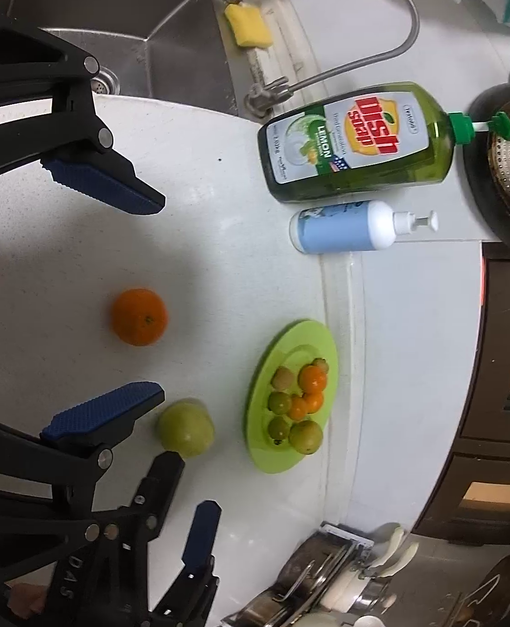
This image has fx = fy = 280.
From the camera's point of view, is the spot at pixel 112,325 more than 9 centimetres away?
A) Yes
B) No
A
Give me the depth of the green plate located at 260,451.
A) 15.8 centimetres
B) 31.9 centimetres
B
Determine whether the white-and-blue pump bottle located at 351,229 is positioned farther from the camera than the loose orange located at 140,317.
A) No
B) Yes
B
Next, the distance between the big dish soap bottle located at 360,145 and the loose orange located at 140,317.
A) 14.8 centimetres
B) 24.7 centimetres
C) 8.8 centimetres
B
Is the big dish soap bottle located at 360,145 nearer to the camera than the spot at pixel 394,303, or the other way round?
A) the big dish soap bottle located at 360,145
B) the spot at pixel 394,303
A
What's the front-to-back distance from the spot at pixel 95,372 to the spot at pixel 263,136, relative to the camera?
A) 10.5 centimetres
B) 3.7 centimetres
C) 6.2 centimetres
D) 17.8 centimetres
A
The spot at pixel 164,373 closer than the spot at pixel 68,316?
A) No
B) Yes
A
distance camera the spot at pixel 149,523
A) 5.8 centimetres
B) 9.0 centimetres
B
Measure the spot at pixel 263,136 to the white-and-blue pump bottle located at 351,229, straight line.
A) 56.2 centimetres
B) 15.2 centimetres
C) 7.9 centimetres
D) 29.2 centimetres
B
